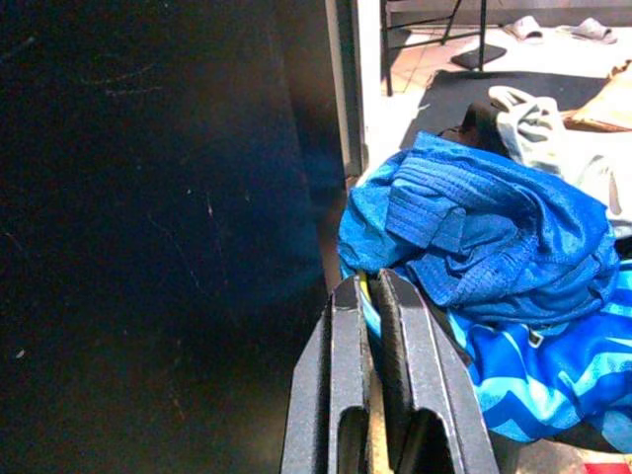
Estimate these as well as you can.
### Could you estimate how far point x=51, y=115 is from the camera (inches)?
4.7 inches

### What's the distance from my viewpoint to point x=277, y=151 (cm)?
27.9 centimeters

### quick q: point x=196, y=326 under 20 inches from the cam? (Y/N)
Y

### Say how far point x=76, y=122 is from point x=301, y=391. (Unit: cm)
11.2 centimeters

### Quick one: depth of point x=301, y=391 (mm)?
73 millimeters

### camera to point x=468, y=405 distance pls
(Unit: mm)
70 millimeters

